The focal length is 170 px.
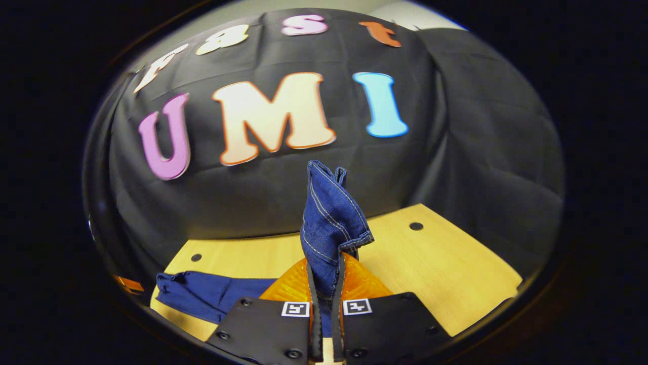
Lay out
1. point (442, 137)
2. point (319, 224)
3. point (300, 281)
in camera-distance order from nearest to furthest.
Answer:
point (300, 281), point (319, 224), point (442, 137)

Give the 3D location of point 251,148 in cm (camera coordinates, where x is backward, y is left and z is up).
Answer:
(-36.7, 18.5, 10.9)

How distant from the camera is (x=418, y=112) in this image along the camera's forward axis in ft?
1.41

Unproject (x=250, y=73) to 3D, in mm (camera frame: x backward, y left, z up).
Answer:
(-293, 198, 341)

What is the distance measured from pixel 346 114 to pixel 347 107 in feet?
0.08

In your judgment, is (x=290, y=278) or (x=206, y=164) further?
(x=206, y=164)

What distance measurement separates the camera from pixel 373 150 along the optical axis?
435 millimetres

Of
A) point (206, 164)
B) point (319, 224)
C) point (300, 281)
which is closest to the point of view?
point (300, 281)

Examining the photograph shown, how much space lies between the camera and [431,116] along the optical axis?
45.4 centimetres

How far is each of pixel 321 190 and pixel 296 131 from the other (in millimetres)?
301

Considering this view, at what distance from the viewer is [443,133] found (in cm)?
48.6

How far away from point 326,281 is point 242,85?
18.67 inches

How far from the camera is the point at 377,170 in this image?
0.46 meters

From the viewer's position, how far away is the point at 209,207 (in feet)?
1.27

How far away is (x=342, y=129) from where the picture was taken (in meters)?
0.40

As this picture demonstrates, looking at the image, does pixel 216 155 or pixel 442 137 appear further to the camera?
pixel 442 137

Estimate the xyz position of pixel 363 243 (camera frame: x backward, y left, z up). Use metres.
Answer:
(-0.122, -0.031, -0.052)

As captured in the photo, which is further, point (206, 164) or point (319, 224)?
point (206, 164)

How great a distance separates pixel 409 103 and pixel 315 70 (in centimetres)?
31.3

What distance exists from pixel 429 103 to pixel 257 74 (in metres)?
0.58

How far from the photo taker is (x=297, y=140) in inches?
15.22

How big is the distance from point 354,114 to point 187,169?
495 millimetres

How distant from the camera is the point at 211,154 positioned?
34.5 cm
